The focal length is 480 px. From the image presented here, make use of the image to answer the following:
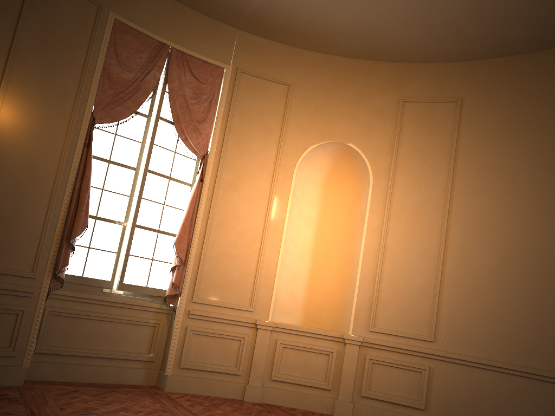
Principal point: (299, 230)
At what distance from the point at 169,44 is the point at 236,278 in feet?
8.94

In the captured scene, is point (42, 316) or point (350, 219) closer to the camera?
point (42, 316)

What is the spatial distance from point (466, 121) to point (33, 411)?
510 centimetres

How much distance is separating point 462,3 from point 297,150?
233 cm

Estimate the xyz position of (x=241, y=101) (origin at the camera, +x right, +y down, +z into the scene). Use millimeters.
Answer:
(-688, -1536, 5735)

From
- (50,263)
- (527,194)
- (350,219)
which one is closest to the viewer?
(50,263)

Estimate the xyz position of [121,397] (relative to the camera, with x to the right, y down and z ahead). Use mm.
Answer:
(-1682, 1580, 4528)

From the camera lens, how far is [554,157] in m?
4.91

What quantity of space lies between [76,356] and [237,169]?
2630 millimetres

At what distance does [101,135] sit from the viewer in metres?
5.12

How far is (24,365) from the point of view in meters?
4.39

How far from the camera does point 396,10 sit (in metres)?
4.99

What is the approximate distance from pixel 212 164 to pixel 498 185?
319 cm

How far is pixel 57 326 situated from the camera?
4.81 meters

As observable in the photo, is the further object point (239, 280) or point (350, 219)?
point (350, 219)

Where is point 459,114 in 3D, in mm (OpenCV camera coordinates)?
(1848, -1346, 5565)

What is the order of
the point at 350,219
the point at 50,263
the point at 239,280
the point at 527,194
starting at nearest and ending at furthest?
the point at 50,263
the point at 527,194
the point at 239,280
the point at 350,219

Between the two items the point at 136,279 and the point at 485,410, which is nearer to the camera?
the point at 485,410

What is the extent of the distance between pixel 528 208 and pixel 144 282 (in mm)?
4142

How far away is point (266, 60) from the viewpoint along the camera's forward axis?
19.3 feet

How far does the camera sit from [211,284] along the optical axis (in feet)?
17.7

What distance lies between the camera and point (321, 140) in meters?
5.86

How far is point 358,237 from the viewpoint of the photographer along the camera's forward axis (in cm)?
583
